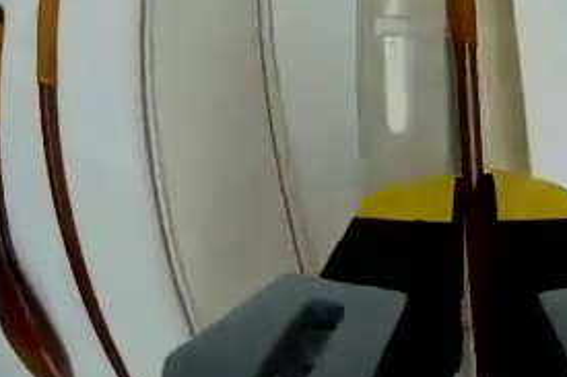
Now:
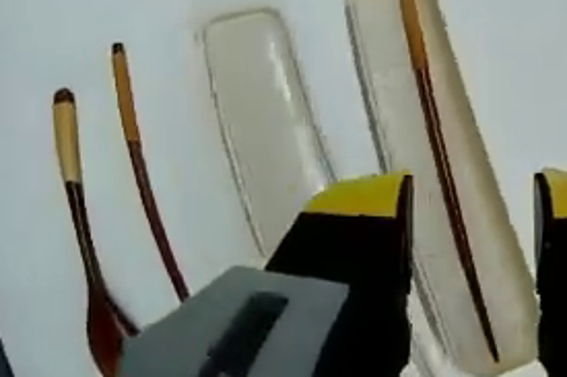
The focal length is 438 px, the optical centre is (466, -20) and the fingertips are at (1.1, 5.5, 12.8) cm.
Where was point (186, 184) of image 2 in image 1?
[94, 142]
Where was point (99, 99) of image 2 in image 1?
[25, 25]
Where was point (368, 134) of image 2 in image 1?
[352, 101]
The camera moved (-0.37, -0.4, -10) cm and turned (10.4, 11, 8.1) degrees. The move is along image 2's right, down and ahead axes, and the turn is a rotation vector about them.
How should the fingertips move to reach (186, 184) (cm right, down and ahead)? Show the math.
Match in image 1: (94, 142)
Lens distortion: too large to triangulate
Depth ≈ 17.0 cm
Right of the camera ≈ -14.2 cm
Down from the camera ≈ 10.3 cm
From the fingertips = (right, down, depth) - fingertips = (-14.2, 10.3, 17.0) - (1.1, 5.5, 12.8) = (-15.3, 4.8, 4.2) cm
Would the fingertips close on that exact spot? no
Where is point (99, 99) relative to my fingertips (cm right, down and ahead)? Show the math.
Match in image 1: (25, 25)
Lens distortion: too large to triangulate
Depth ≈ 17.4 cm
Right of the camera ≈ -20.6 cm
Down from the camera ≈ 6.7 cm
From the fingertips = (right, down, depth) - fingertips = (-20.6, 6.7, 17.4) - (1.1, 5.5, 12.8) = (-21.7, 1.2, 4.6) cm
Would the fingertips close on that exact spot? no
